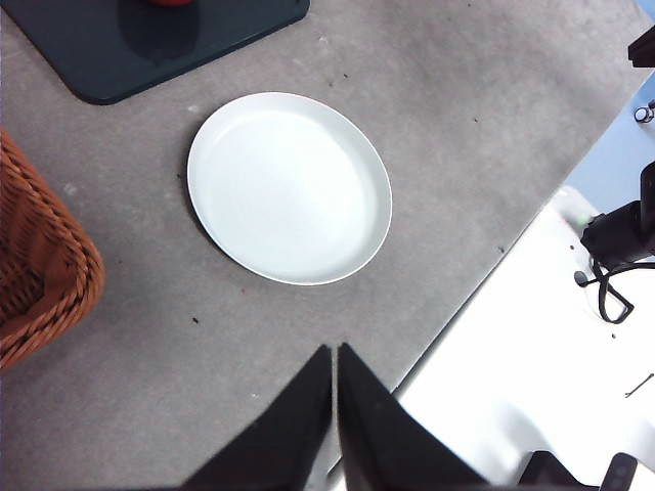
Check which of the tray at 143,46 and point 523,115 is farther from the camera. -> It would be point 523,115.
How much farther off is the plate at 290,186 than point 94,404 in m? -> By about 0.110 m.
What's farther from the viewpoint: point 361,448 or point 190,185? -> The more distant is point 190,185.
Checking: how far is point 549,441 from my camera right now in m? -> I'd estimate 0.434 m.
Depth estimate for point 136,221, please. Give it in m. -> The depth is 0.365 m.
